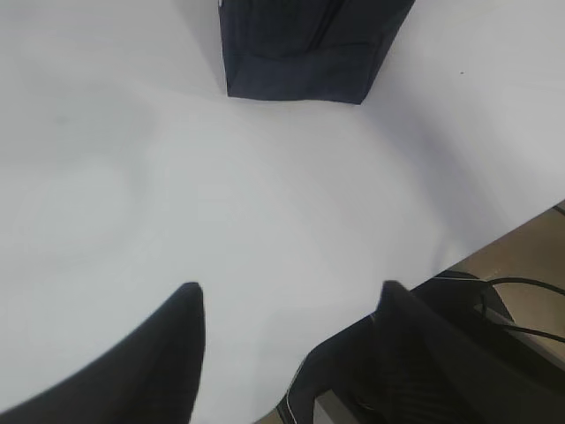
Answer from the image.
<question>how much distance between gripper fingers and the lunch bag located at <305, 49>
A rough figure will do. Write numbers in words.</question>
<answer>two hundred twenty-four millimetres</answer>
